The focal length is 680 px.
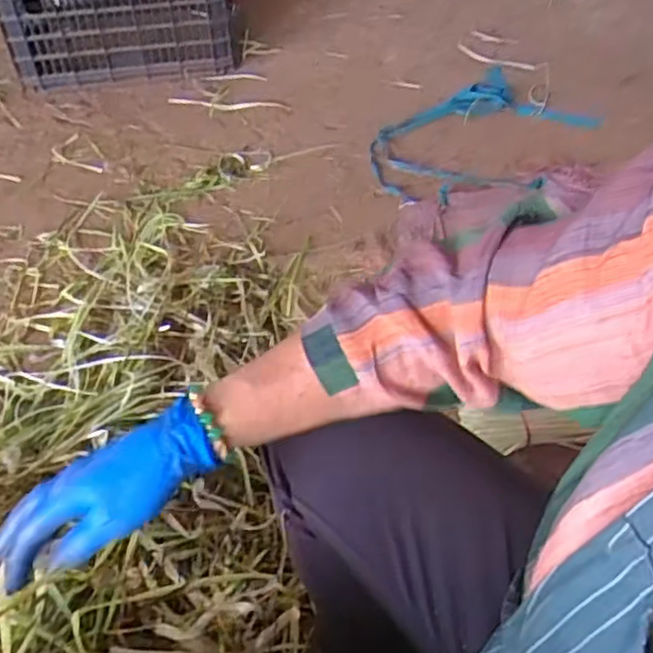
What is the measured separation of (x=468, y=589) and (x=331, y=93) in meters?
1.25

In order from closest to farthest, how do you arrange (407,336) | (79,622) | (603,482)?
(603,482) → (407,336) → (79,622)

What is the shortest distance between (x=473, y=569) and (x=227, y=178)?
945 mm

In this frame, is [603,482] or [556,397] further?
[556,397]

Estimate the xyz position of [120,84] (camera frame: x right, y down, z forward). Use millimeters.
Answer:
(-450, -529, 1481)

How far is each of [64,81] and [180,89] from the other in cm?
24.7

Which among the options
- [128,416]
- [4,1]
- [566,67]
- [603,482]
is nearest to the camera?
[603,482]

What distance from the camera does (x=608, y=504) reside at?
28.2 centimetres

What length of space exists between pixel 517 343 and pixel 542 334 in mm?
17

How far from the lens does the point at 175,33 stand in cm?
146.5

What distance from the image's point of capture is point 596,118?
1427mm

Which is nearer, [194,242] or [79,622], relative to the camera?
[79,622]

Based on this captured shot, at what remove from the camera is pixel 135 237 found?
3.895 ft

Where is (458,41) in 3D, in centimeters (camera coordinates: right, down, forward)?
(31.6, -68.0, 161.9)

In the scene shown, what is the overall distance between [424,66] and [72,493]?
1435 mm

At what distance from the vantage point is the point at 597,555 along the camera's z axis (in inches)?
10.88

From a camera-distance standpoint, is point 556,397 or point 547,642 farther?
point 556,397

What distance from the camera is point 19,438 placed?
87.6 cm

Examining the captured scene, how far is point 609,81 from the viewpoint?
57.74 inches

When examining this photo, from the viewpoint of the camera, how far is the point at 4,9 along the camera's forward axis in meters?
1.32

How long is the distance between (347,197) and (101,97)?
0.61m

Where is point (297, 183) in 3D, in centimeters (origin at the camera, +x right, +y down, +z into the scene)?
(-5.5, -27.4, 129.7)

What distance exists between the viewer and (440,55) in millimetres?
1607
